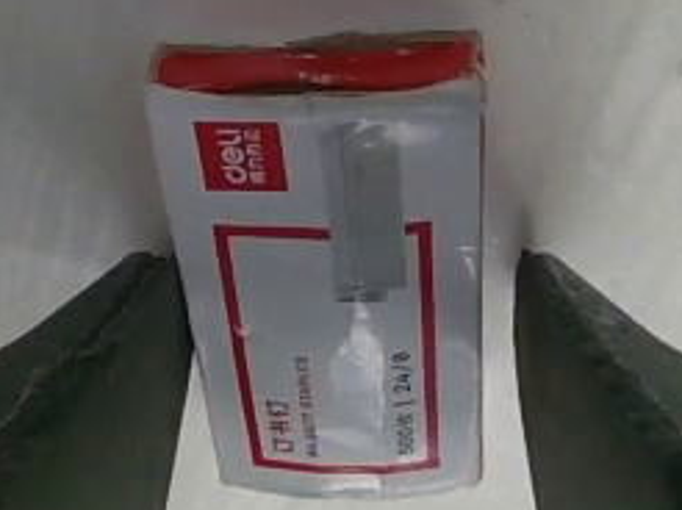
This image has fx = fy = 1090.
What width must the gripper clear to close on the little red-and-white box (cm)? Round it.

4 centimeters

